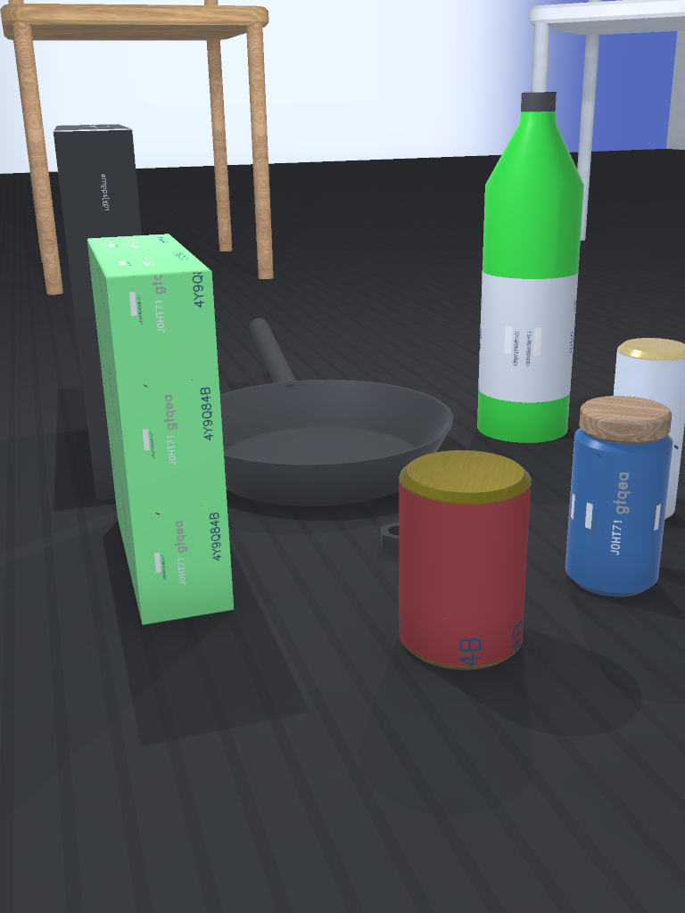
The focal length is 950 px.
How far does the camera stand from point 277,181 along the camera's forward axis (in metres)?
3.948

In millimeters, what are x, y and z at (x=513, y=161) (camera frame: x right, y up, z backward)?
(150, 258, -836)

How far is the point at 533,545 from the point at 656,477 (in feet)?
0.427

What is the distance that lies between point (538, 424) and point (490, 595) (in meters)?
0.400

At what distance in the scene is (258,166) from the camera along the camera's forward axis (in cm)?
169.8

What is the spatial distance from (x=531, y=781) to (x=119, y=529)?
396mm

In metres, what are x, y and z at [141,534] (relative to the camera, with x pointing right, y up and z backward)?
(-0.122, -0.047, -0.579)

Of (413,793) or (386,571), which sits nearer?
(413,793)

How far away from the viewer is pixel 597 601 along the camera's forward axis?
61.8 cm

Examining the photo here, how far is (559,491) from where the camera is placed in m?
0.791

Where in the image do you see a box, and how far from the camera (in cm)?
(164, 423), 56.0 cm

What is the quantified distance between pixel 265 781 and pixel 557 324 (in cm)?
54.7

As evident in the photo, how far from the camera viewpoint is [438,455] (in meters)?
0.563

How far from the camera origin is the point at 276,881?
0.401 m

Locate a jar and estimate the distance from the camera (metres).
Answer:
[618, 495], 0.593 metres

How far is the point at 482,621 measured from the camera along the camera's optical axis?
1.745 feet

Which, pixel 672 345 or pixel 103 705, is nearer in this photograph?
pixel 103 705

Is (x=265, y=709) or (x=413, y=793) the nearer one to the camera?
(x=413, y=793)

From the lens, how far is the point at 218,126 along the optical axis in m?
2.016
